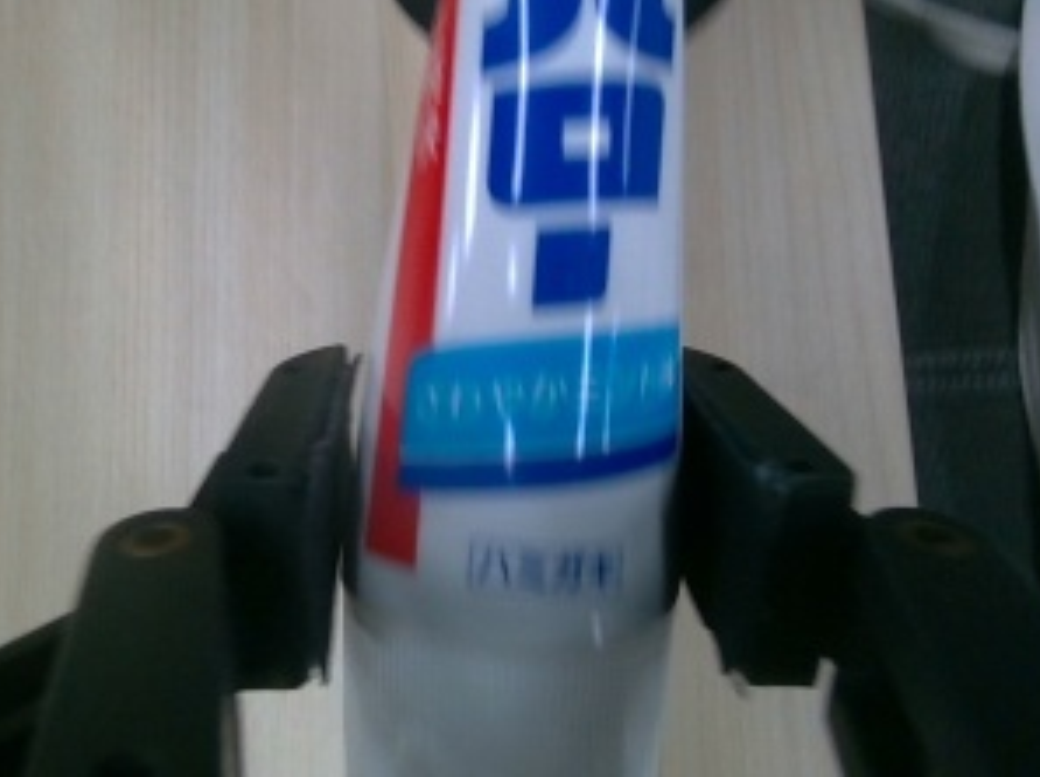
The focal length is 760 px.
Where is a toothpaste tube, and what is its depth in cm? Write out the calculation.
Location: (505, 624)
Endpoints: (379, 349), (677, 365)
Size in pixels = √((677 − 379)² + (365 − 349)²) = 298 px
Actual size ≈ 2.7 cm
Distance = focal length × actual size / size in pixels = 760 × 2.7 / 298 = 6.9 cm
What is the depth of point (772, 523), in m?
0.066
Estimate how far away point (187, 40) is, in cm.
16.9
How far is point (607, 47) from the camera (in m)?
0.061
